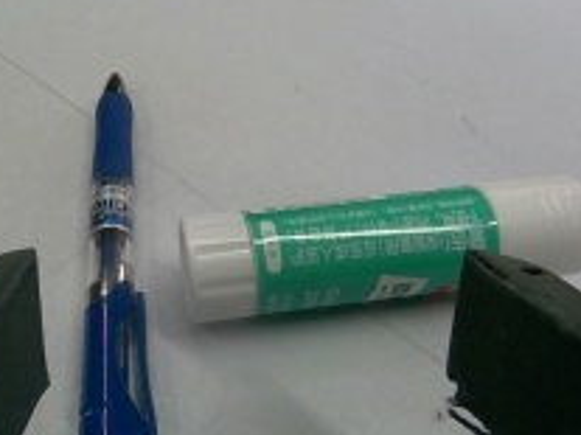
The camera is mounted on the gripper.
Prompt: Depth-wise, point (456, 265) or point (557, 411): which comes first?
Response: Point (557, 411).

